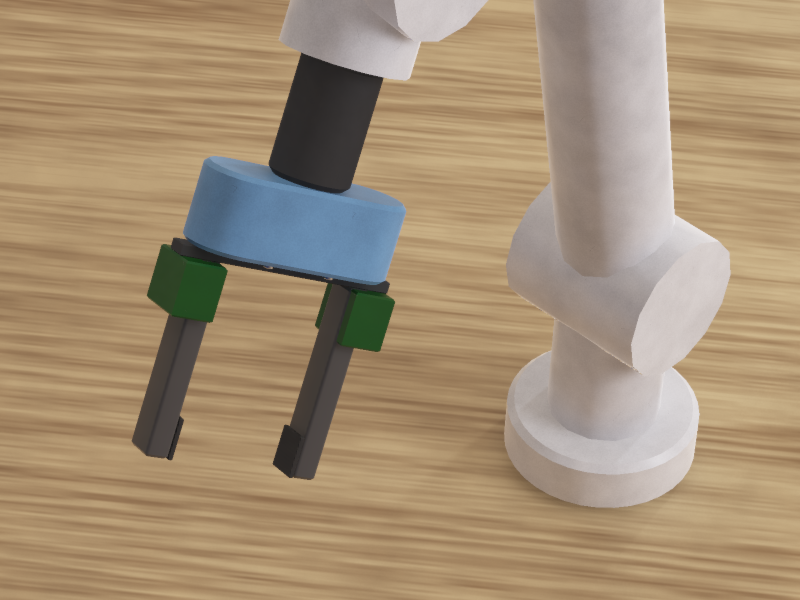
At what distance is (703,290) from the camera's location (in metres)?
1.743

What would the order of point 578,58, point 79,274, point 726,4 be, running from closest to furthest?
point 578,58 → point 79,274 → point 726,4

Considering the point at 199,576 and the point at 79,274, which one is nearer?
the point at 199,576

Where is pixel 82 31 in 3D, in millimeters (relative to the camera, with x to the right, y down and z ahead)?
(-218, -185, 2138)

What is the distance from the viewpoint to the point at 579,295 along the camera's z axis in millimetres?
1725

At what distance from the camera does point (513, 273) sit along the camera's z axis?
175.6 centimetres

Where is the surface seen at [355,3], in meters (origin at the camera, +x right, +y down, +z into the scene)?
(-0.021, -0.140, 1.470)

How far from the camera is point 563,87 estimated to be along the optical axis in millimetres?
1610

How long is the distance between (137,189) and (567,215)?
1.356ft

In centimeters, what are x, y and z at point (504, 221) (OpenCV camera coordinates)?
(6.7, -5.1, 200.1)

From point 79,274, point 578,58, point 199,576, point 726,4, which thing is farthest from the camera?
point 726,4

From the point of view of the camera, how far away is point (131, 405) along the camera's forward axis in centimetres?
185.8

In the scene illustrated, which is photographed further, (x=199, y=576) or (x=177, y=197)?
(x=177, y=197)

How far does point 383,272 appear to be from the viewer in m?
1.534

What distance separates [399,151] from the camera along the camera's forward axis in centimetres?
205.1

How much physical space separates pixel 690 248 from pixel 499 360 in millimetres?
226

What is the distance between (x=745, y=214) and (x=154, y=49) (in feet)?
1.388

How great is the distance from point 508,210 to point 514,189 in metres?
0.022

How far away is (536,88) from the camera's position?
210.9 cm

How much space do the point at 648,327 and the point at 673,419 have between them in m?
0.117

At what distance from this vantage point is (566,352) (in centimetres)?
177.3

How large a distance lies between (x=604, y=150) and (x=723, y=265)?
0.146 metres
